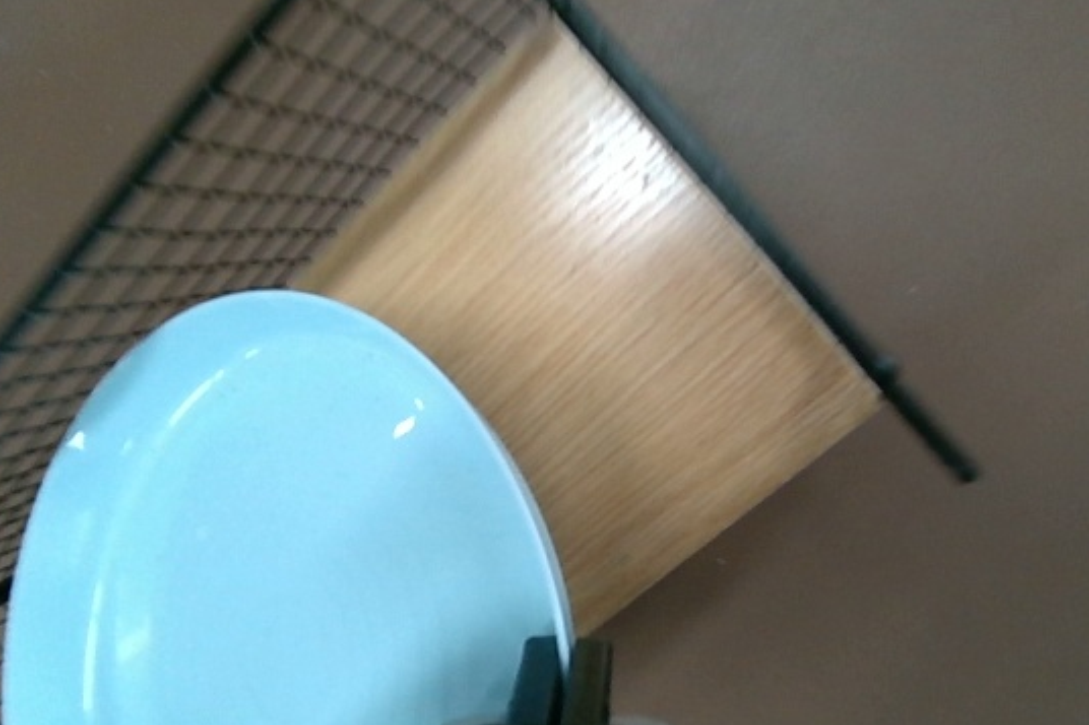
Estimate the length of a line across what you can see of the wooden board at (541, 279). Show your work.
Physical size ≈ 15.1 cm
Edge pixels: (430, 141), (735, 519)
Apparent size = √((735 - 430)² + (519 - 141)²) = 486 px
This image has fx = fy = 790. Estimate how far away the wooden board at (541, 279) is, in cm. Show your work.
Distance from the camera = focal length · physical size / apparent size = 790 · 15.1 / 486 = 24.5 cm
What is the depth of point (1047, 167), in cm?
36.3
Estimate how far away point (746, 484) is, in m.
0.25
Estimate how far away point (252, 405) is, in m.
0.22
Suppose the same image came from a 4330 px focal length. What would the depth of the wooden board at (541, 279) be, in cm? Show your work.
Distance from the camera = focal length · physical size / apparent size = 4330 · 15.1 / 486 = 134.5 cm
